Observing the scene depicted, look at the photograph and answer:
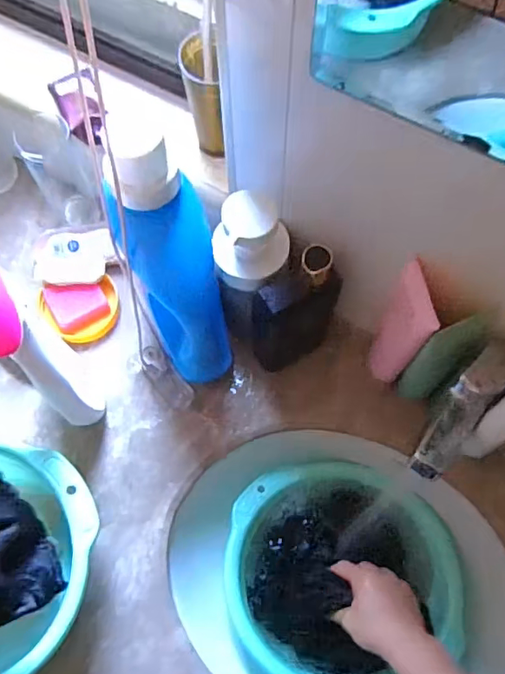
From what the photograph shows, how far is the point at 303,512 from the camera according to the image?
0.65 metres

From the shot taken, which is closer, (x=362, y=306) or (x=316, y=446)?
(x=362, y=306)

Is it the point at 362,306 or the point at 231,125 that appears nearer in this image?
the point at 231,125

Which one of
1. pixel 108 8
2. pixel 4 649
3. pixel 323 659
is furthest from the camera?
pixel 108 8

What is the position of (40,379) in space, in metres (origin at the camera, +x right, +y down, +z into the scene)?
(-0.195, 0.045, 0.478)

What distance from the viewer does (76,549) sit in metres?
0.47

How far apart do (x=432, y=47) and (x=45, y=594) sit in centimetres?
89.2

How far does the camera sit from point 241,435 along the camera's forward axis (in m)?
0.61

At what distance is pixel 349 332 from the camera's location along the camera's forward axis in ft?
2.03

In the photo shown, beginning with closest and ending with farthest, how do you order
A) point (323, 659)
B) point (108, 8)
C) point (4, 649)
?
1. point (4, 649)
2. point (323, 659)
3. point (108, 8)

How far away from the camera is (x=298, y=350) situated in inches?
25.07

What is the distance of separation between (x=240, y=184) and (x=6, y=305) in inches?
10.39

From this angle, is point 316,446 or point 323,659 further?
point 316,446

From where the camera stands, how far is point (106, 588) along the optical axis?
0.53 meters

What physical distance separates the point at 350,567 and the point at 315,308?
304 mm

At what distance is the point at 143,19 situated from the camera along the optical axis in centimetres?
64.5

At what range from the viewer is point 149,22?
0.64 meters

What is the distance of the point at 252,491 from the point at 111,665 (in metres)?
0.26

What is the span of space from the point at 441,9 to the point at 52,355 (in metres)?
0.74

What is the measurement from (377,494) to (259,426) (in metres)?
0.19

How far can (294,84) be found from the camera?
44.2cm

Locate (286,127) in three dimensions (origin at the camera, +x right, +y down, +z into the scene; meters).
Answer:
(0.029, -0.166, 0.483)

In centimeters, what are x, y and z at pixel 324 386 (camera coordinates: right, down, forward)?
(8.9, 6.8, 63.6)
